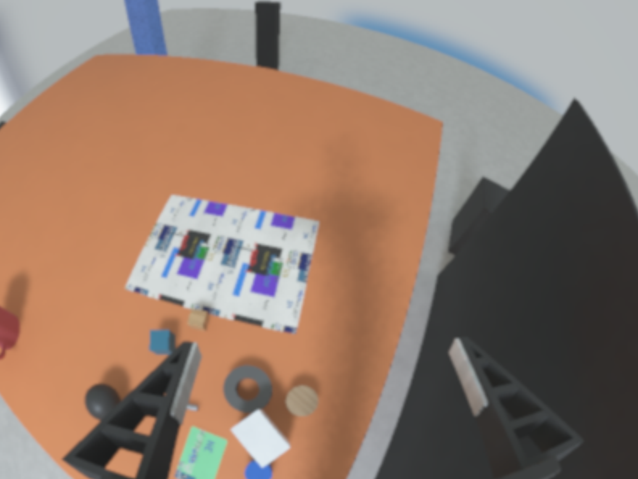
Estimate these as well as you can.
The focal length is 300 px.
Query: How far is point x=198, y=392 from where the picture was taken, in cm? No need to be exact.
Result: It's about 36cm away.
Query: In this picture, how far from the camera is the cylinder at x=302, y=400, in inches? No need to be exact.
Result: Roughly 14in.
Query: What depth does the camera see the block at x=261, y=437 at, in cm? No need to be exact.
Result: 29cm from the camera.
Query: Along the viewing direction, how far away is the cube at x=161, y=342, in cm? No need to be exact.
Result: I'd say 36cm.
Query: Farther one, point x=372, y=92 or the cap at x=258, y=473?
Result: I'd go with point x=372, y=92.
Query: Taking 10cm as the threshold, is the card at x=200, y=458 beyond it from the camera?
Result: Yes
